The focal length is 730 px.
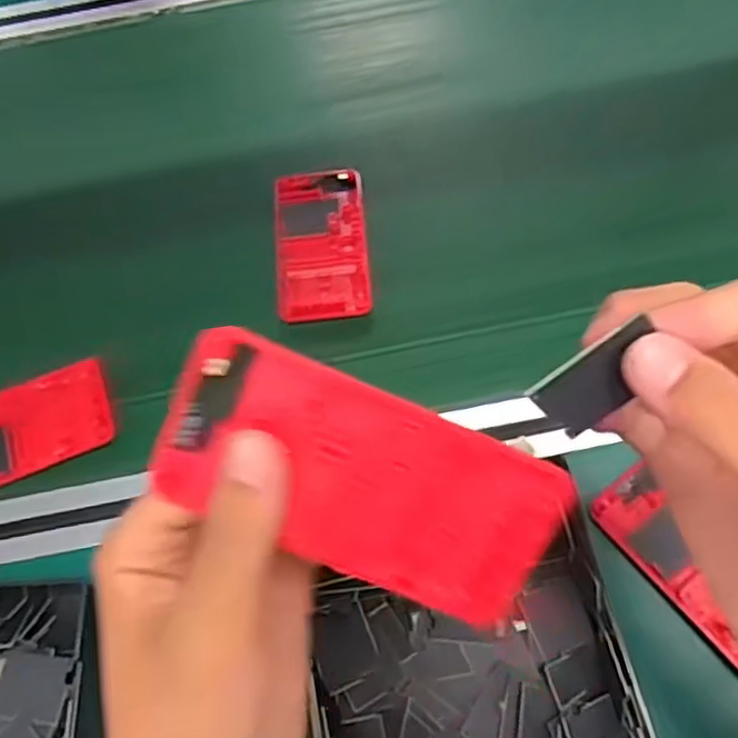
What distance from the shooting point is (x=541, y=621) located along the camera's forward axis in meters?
0.380

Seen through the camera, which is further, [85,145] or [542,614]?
[85,145]

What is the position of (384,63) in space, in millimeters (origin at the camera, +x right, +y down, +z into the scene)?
(23, -477, 1140)

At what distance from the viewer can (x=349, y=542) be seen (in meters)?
0.235

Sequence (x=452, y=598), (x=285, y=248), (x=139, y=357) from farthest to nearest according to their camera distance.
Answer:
1. (x=139, y=357)
2. (x=285, y=248)
3. (x=452, y=598)

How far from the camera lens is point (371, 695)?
36.1 centimetres

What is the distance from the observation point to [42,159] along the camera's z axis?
1.004m

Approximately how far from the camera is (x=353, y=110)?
1.197 meters

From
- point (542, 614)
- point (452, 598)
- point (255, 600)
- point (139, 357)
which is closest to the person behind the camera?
point (255, 600)

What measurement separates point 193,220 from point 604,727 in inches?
40.50

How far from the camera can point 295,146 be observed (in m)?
1.186

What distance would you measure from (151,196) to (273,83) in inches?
10.27

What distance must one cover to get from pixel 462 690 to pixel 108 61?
100.0 centimetres

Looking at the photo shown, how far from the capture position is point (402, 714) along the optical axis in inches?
14.03

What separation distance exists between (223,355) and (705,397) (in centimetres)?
13.9

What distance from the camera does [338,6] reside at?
111.5 centimetres

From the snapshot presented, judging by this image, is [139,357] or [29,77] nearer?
[29,77]

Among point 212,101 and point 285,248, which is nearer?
point 285,248

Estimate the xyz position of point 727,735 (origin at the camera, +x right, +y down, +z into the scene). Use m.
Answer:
(0.190, 0.194, 0.388)

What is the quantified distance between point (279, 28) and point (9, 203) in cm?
46.6

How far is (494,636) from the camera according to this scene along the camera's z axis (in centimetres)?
37.6

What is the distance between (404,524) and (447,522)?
1.4 centimetres

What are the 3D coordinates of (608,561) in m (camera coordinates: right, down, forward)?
(0.136, 0.109, 0.414)
